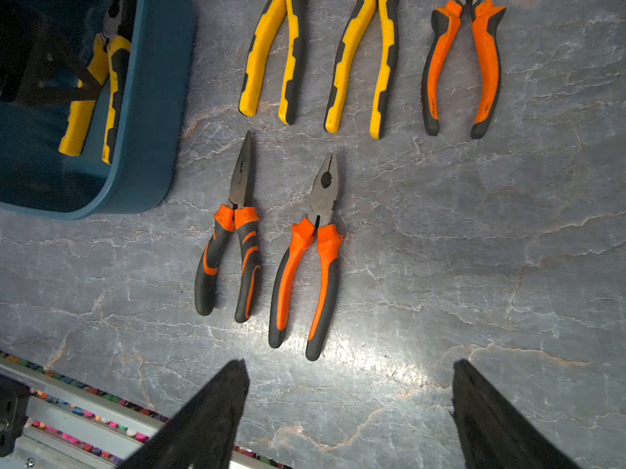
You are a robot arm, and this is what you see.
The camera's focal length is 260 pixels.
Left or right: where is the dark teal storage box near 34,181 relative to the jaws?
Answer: Left, as far as I can tell.
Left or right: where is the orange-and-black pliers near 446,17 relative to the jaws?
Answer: Right, as far as I can tell.
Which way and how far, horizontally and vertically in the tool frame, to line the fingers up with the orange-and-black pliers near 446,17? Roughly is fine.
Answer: Move 8cm right and 13cm up.
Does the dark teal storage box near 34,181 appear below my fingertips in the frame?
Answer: Nope.
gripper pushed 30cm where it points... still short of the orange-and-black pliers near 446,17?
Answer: Nope
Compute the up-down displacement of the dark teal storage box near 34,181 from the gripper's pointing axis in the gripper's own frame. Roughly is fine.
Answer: Should be 1cm up.
